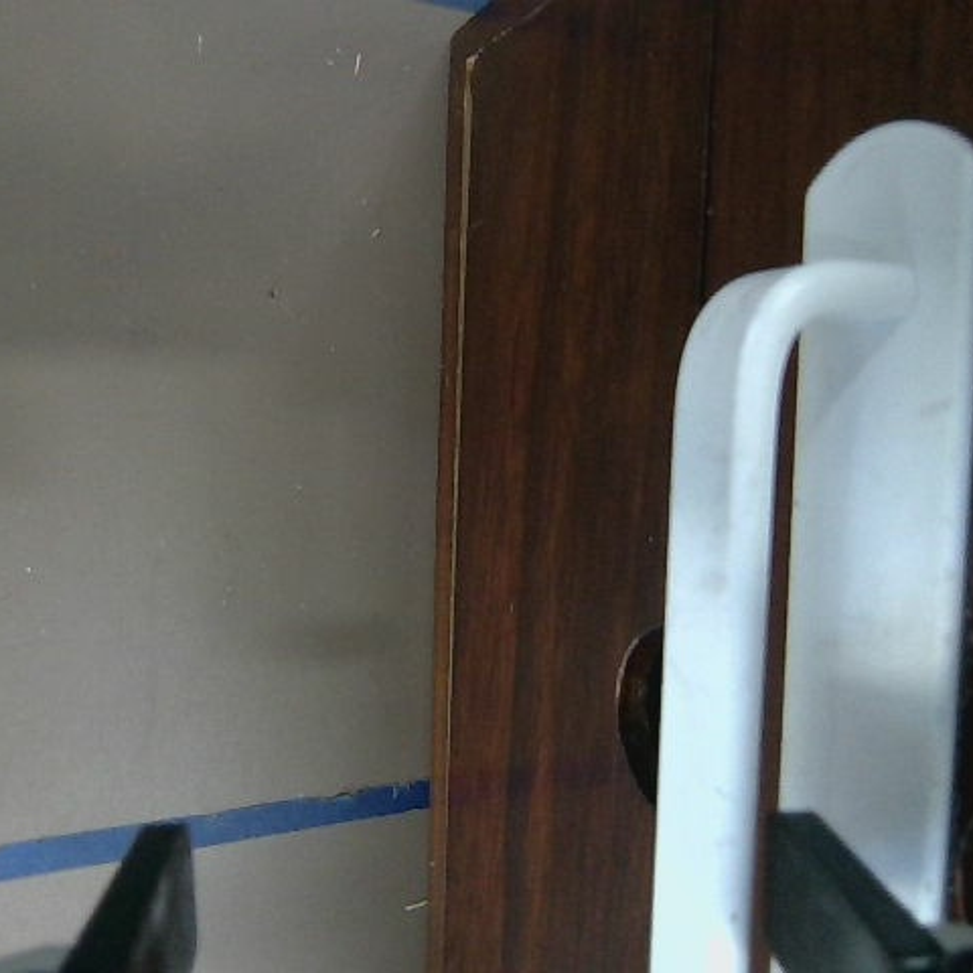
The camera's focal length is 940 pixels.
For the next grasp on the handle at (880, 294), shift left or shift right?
Right.

